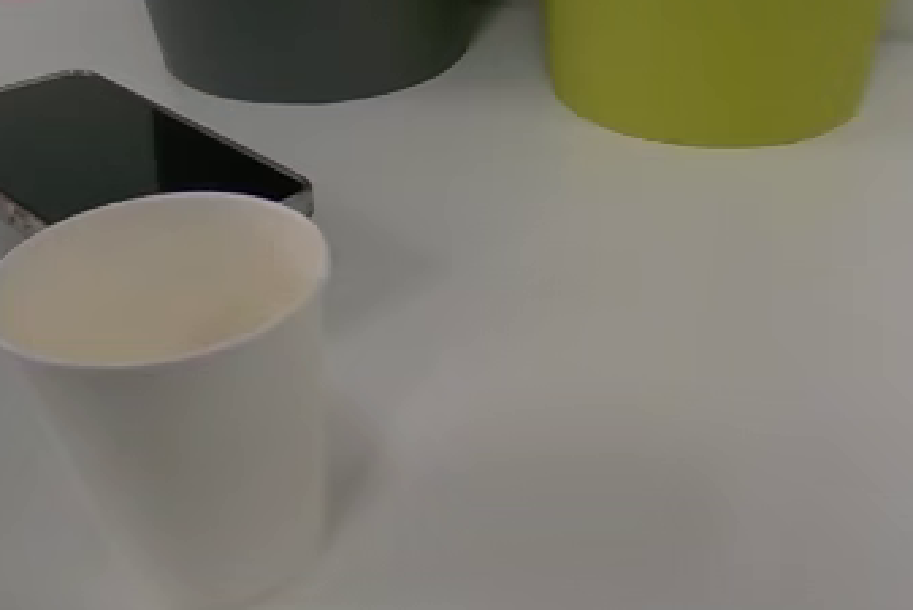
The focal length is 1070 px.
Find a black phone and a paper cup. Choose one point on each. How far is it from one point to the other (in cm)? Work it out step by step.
Black phone: pixel (41, 150), depth ≈ 37.8 cm
Paper cup: pixel (190, 372), depth ≈ 20.7 cm
Offset in the image plane ≈ 14.4 cm
Depth offset = 37.8 − 20.7 = 17.1 cm
Total distance = √(offset in the image plane² + depth offset²) = √(14.4² + 17.1²) = 22.4 cm
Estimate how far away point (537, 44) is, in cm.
57.9
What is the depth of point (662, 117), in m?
0.477
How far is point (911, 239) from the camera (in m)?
0.419
